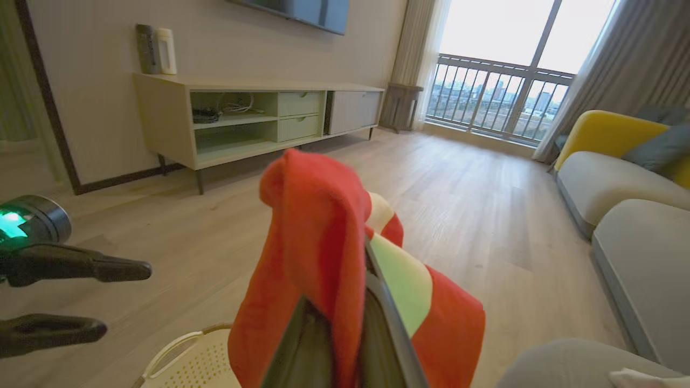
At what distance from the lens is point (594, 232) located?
142.6 centimetres

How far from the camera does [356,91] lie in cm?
224.6

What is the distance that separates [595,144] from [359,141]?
6.922 feet

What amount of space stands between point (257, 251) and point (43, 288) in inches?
24.55

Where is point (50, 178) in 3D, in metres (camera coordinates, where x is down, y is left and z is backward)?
(-0.073, 1.294, -1.127)

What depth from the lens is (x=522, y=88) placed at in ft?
11.38

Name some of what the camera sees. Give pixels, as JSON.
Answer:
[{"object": "low cabinet", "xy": [243, 124]}, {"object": "white panel", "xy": [404, 275]}]

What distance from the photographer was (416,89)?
348.9 cm

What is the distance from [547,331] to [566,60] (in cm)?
379.7

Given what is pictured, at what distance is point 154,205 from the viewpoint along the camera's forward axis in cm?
122.6

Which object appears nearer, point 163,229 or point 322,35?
point 163,229

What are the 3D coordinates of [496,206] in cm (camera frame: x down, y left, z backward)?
(7.6, -101.1, -176.9)

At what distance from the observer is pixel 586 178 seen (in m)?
1.76

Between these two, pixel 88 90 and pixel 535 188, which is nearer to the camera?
pixel 88 90

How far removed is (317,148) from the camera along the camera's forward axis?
2349 millimetres

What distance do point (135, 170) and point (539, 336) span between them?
1906mm

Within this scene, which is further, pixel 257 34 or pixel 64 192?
pixel 257 34

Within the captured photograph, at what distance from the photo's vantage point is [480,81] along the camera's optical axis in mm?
3663
